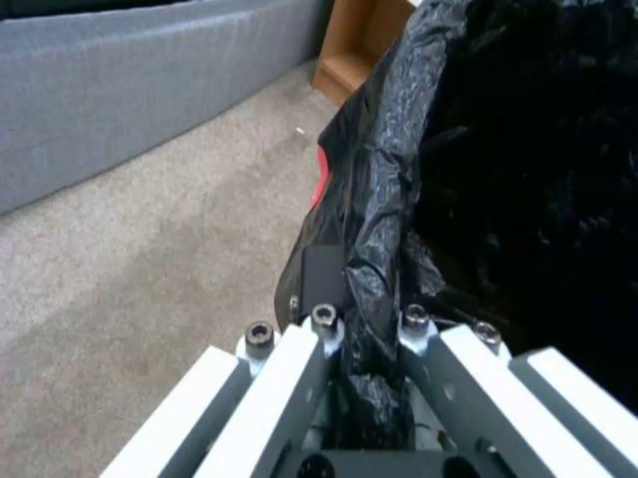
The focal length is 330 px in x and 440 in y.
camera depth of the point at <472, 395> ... 7.6 centimeters
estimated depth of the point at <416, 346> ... 9.7 centimeters
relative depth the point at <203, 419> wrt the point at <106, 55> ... -36.9 centimeters
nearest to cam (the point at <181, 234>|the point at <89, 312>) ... the point at <89, 312>
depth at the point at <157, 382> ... 40.1 centimeters
